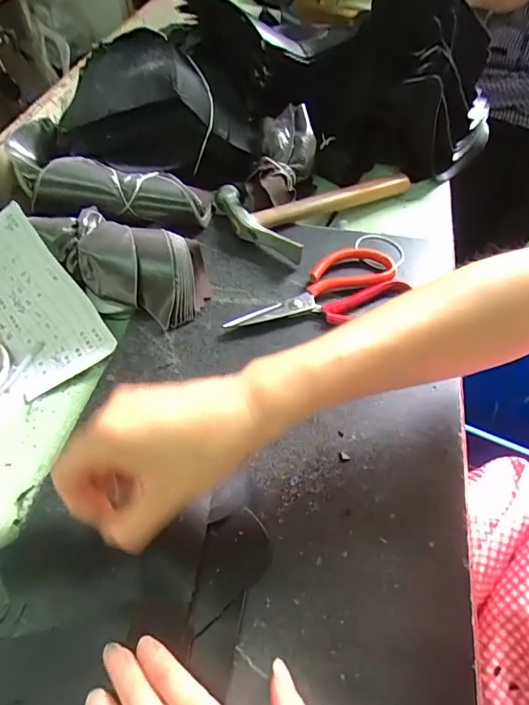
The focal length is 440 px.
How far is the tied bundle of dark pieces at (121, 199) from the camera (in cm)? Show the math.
Edges: (33, 185), (211, 206)
Physical size ≈ 19.2 cm
Size in pixels = √((211 − 33)² + (206 − 185)²) = 179 px
Distance = focal length × physical size / size in pixels = 440 × 19.2 / 179 = 47.2 cm
